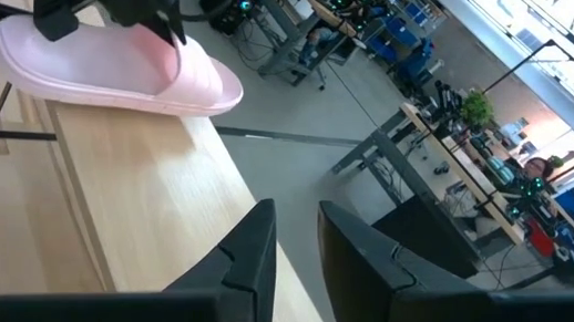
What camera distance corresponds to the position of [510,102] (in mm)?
4321

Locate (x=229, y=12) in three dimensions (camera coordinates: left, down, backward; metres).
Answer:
(0.536, -1.389, -3.319)

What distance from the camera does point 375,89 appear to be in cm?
530.2

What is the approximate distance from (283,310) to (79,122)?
0.841 ft

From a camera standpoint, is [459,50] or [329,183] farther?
[459,50]

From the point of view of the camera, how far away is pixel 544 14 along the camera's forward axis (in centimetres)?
401.7

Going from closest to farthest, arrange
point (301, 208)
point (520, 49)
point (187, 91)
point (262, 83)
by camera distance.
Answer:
1. point (187, 91)
2. point (301, 208)
3. point (262, 83)
4. point (520, 49)

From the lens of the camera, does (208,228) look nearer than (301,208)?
Yes

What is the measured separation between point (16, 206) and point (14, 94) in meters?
0.176

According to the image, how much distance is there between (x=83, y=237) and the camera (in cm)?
40.8

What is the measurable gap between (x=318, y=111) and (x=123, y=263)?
146.00 inches

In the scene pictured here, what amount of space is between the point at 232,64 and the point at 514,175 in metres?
2.360

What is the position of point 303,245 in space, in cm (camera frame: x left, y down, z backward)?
(-9.5, 51.2, -222.7)

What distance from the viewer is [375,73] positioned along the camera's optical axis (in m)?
5.403

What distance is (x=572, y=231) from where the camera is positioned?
251.1 centimetres

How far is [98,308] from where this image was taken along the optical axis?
1.37 inches

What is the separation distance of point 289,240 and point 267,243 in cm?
215.1

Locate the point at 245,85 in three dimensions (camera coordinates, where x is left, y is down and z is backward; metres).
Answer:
(0.360, -0.648, -3.079)

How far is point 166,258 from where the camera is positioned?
0.293 metres

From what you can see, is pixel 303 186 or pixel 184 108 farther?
pixel 303 186

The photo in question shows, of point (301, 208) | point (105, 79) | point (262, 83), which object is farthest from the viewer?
point (262, 83)

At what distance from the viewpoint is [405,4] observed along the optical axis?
489.7 cm

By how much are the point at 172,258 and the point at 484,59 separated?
197.94 inches
